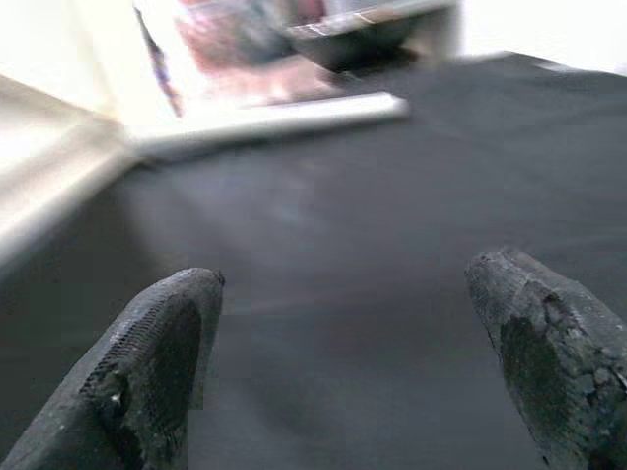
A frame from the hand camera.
What distance is the spot at <197, 396> from the camera at?
[a] 8.4 cm
[b] 15.2 cm
[c] 27.5 cm
[a] 8.4 cm
Depth estimate for the spot at <412, 236>, please.
[a] 42.2 cm
[b] 15.1 cm
[c] 70.6 cm
[d] 25.3 cm
[d] 25.3 cm
Estimate the camera's range to the spot at <594, 404>.
[a] 3.1 cm
[b] 1.6 cm
[c] 6.0 cm
[c] 6.0 cm
